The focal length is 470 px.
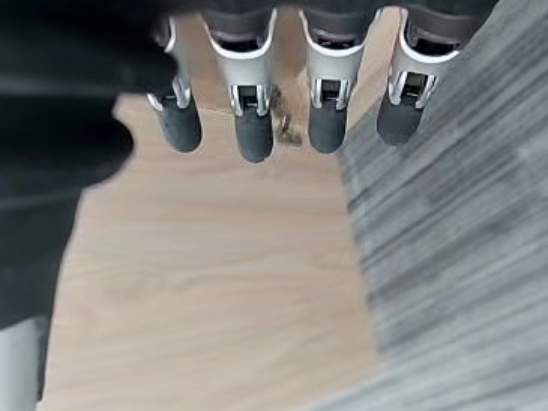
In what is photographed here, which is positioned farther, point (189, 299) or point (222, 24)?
point (189, 299)

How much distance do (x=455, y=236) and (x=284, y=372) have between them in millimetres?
322

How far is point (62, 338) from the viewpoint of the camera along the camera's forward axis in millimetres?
420

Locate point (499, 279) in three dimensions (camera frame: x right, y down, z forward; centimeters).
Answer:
(30.9, 10.4, 66.8)

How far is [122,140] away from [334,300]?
673 mm

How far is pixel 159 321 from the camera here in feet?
1.623

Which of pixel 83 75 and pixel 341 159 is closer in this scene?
pixel 83 75

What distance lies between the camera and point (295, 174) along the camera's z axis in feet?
2.370

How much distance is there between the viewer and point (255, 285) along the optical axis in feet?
1.994

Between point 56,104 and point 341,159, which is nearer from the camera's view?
point 56,104

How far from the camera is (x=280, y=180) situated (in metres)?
0.696

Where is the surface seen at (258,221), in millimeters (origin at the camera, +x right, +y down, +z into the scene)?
(-21, 22, 642)

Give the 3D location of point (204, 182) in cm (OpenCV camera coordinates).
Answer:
(-8.8, -2.9, 59.5)

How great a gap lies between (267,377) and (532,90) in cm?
49.4

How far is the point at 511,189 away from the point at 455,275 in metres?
0.142

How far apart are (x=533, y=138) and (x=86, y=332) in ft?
1.926

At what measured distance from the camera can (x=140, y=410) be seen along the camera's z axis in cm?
45.2

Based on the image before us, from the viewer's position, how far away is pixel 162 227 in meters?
0.533

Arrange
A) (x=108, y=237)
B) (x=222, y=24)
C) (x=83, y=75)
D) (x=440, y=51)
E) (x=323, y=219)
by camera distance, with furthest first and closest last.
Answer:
(x=323, y=219) → (x=108, y=237) → (x=440, y=51) → (x=222, y=24) → (x=83, y=75)

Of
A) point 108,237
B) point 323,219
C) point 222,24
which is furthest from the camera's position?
point 323,219

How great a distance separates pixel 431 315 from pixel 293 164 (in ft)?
1.039

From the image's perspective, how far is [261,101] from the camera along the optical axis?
0.508 ft

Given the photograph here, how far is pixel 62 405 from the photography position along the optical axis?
0.403 meters
